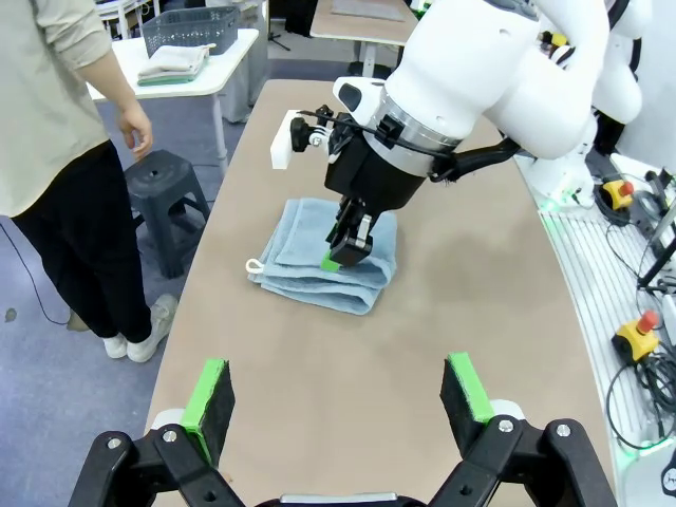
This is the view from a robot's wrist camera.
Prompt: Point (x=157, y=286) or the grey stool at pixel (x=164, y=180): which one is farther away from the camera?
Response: Point (x=157, y=286).

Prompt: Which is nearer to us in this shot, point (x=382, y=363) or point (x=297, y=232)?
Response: Point (x=382, y=363).

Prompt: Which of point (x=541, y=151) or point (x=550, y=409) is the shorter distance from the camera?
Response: Point (x=541, y=151).

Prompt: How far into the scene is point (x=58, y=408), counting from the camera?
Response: 44.3 in.

